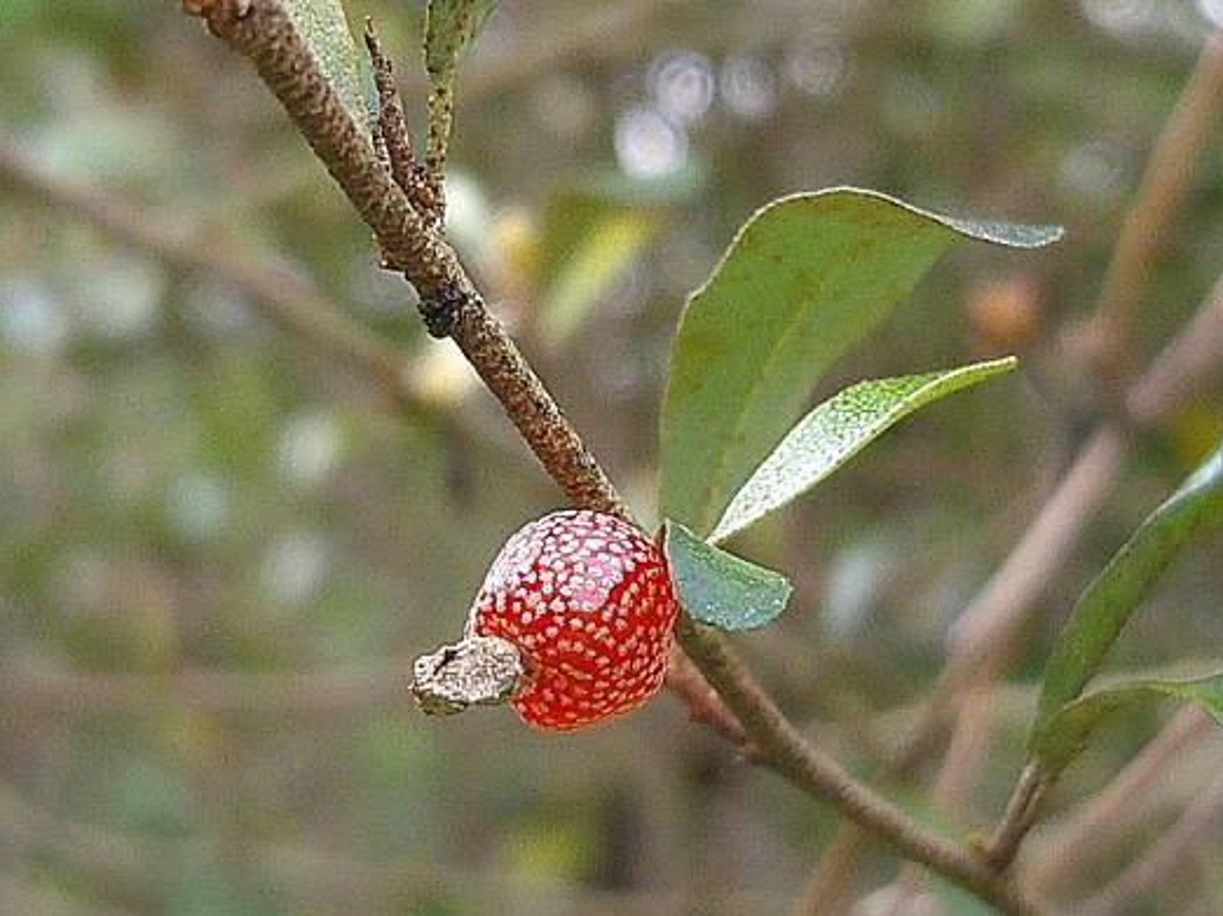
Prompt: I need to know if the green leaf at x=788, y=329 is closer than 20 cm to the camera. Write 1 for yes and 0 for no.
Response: 1

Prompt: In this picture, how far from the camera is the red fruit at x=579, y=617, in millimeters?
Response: 101 mm

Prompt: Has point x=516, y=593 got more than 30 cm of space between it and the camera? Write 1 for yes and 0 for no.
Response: 0

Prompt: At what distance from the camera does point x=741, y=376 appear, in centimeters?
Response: 11.4 cm

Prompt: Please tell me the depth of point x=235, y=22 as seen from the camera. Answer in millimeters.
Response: 89 mm

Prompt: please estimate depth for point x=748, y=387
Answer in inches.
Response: 4.5 in

